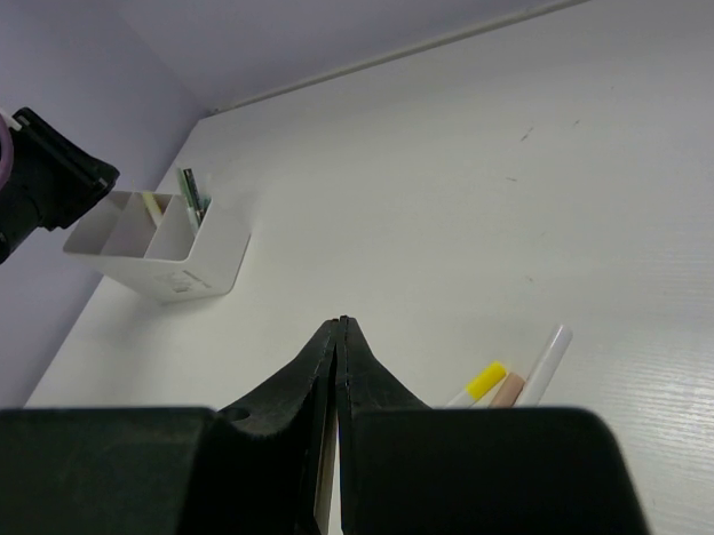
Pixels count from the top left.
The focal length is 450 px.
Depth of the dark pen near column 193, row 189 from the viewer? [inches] 19.9 inches
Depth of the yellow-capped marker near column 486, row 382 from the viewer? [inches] 12.4 inches
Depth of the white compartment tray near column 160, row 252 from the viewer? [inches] 19.9 inches
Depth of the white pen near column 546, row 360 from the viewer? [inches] 11.9 inches
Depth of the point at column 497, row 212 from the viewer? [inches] 15.5 inches
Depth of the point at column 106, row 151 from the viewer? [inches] 29.7 inches
